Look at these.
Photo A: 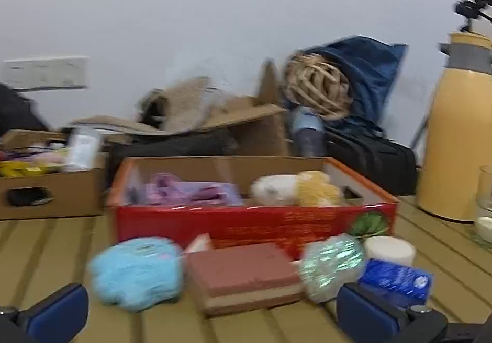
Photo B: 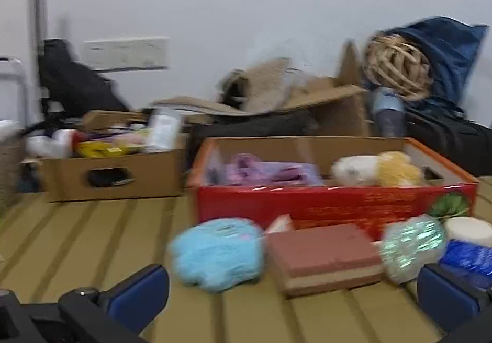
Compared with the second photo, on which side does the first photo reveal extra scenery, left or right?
right
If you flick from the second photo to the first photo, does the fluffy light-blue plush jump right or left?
left
